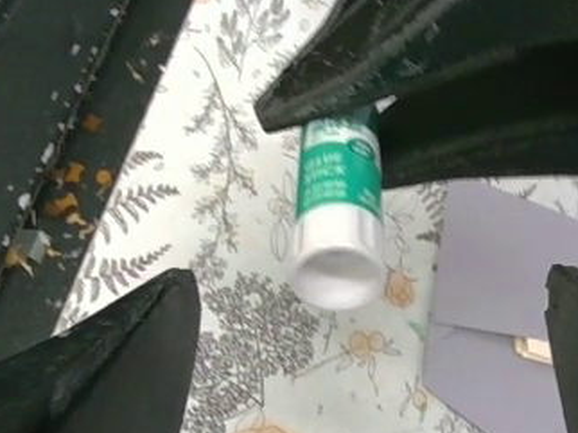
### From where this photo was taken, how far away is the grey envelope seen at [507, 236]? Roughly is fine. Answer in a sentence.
The grey envelope seen at [507, 236] is at a depth of 46 cm.

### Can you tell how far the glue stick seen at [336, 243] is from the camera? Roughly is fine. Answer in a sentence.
Measured from the camera, the glue stick seen at [336, 243] is 15 cm away.

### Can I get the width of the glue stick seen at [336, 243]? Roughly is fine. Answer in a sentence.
Width-wise, the glue stick seen at [336, 243] comes in at 2 cm.

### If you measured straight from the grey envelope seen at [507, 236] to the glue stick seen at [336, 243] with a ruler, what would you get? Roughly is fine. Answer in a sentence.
The vector from the grey envelope seen at [507, 236] to the glue stick seen at [336, 243] has a length of 32 cm.

